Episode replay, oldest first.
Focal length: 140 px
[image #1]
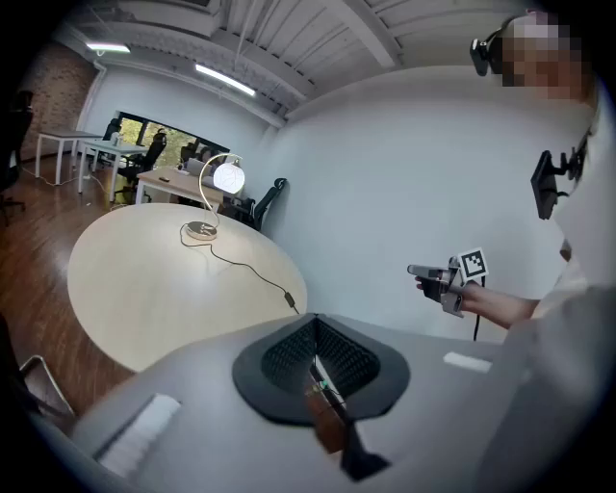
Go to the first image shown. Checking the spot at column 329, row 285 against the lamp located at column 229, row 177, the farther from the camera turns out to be the spot at column 329, row 285.
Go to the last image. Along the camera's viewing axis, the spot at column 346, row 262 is 94.2 cm out.
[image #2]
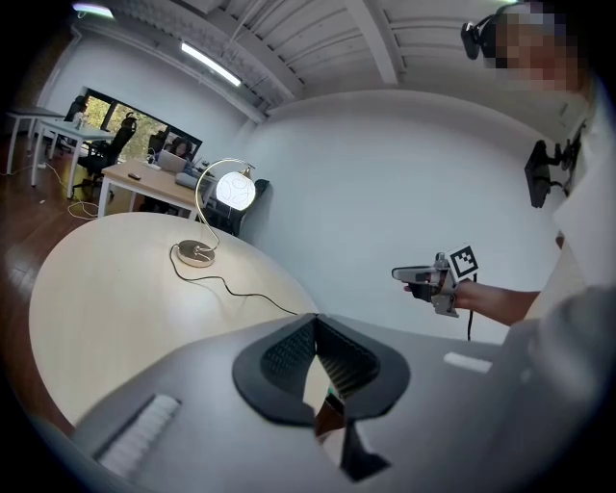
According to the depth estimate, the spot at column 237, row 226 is 160.7 cm from the camera.
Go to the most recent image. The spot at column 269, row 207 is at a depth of 160.2 cm.
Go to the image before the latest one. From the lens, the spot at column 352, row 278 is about 88.7 cm away.
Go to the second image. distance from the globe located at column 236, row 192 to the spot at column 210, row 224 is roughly 133.1 cm
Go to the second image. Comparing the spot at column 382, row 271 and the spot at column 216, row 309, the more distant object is the spot at column 382, row 271.
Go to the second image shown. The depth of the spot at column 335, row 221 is 109.8 cm.
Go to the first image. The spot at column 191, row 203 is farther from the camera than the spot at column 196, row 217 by 103.8 cm.
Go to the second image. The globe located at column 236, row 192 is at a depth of 41.1 cm.
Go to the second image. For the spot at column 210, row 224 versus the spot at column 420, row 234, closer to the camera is the spot at column 420, row 234.
